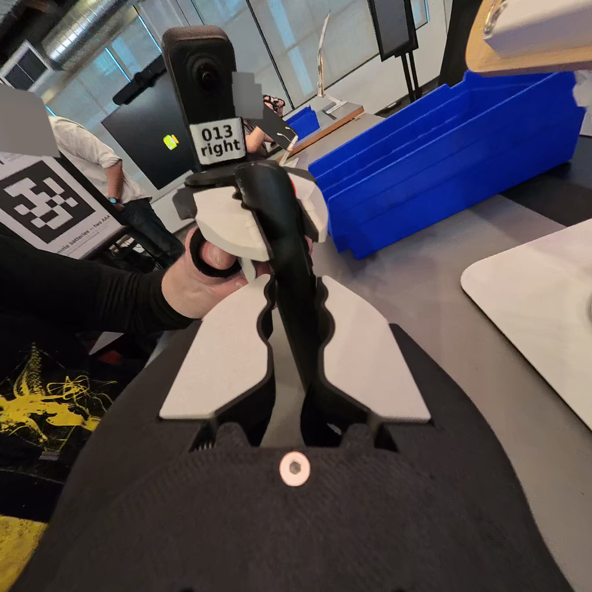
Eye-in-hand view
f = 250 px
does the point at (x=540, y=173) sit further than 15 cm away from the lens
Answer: Yes.
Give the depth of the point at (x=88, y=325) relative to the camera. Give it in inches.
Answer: It's roughly 15.4 in from the lens.
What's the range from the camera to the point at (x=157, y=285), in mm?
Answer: 374 mm, roughly.
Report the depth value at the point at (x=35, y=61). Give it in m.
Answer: It's 3.212 m away.
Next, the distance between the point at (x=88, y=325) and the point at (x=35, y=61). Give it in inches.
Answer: I get 203.1 in.
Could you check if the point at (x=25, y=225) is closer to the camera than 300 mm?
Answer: No.
